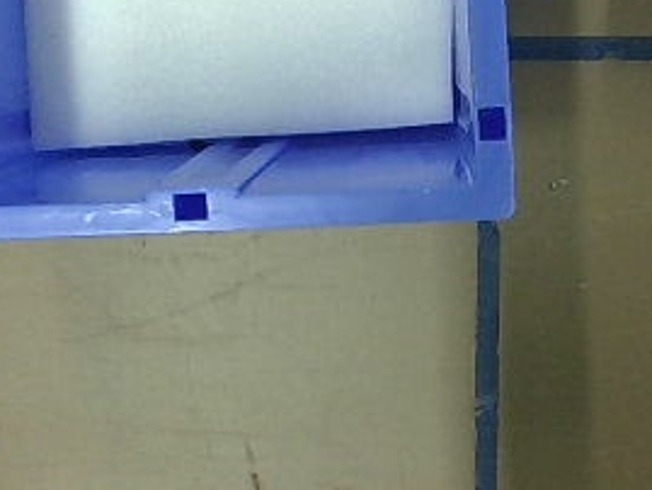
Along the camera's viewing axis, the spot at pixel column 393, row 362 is 50.2 centimetres out.
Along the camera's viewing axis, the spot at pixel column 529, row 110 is 47.5 centimetres out.
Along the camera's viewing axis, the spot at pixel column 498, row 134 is 34.1 centimetres out.
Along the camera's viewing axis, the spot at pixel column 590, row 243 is 48.4 centimetres out.
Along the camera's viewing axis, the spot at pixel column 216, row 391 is 51.3 centimetres out.
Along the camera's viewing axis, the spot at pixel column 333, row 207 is 34.8 centimetres out.
